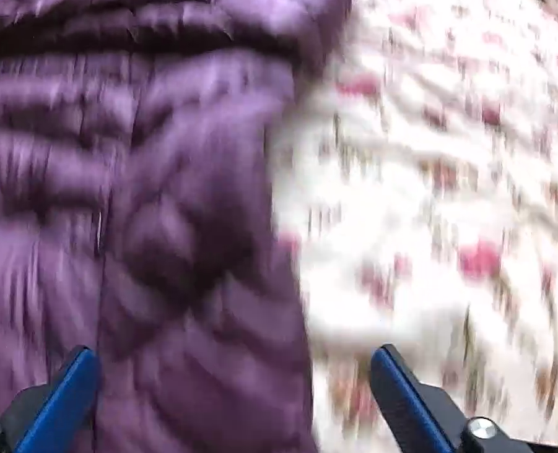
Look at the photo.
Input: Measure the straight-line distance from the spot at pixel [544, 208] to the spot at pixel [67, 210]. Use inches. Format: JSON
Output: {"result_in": 9.9}
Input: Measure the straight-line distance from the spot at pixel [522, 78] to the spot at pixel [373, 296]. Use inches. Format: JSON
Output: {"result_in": 9.7}
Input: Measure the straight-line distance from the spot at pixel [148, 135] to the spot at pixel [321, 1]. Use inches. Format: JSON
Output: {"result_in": 5.4}
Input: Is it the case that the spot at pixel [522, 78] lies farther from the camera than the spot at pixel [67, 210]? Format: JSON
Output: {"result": true}
